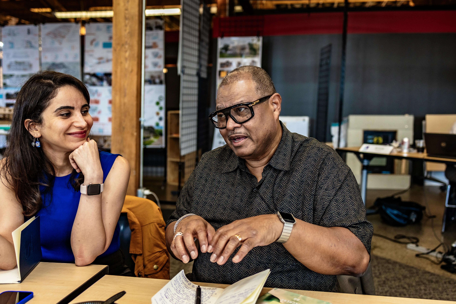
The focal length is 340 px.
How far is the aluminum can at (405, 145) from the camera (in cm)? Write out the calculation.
Edge pixels: (405, 137), (405, 152)
Actual span ~ 20.0 cm
Span in pixels = 152 - 137 = 15 px
Distance = focal length * actual span / span in pixels = 340 * 20.0 / 15 = 453.3 cm
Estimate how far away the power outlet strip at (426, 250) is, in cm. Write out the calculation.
Edge pixels: (406, 245), (442, 256)
Actual span ~ 38.7 cm
Span in pixels = sqrt((442 - 406)**2 + (256 - 245)**2) = 38 px
Distance = focal length * actual span / span in pixels = 340 * 38.7 / 38 = 346.3 cm
